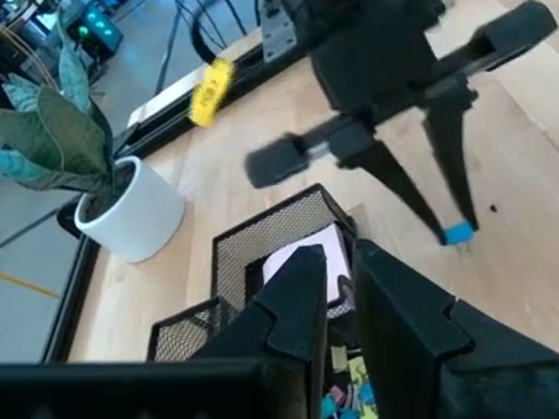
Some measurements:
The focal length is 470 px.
The lateral move that lines the hand up with the clip at (459, 234) is 9.6 cm to the right.
To be level with the clip at (459, 234), the gripper must still advance 17.1 cm.
